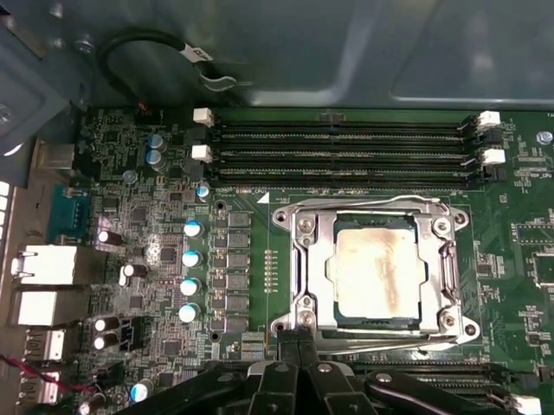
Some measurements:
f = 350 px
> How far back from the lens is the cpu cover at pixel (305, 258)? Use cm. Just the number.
17.1
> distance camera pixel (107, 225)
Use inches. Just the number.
7.1
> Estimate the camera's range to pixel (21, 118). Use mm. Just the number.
127
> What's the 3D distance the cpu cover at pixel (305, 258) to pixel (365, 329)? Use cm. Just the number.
4.4
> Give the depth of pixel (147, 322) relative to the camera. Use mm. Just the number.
170
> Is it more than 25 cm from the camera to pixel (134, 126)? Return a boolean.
false
